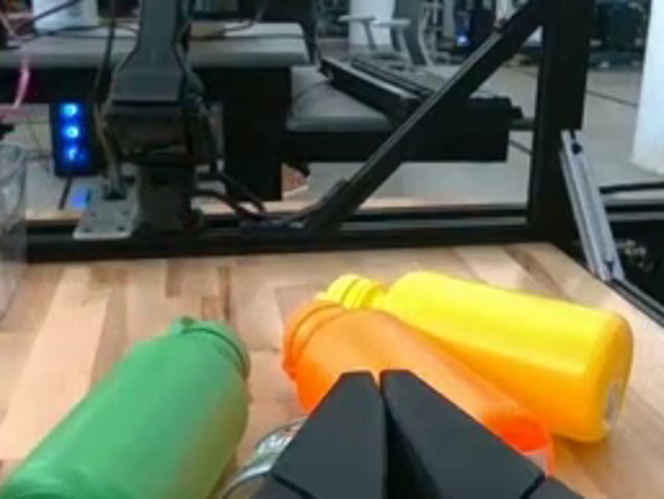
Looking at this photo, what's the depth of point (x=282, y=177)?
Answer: 110.2 centimeters.
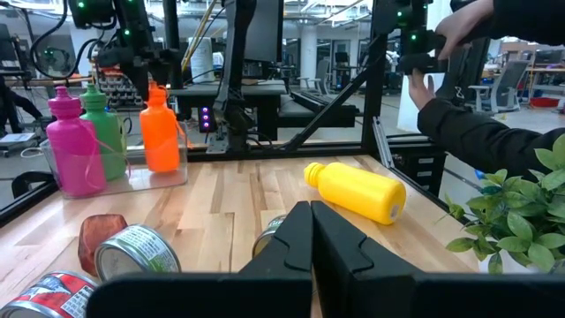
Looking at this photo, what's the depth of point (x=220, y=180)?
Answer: 62.7 centimeters.
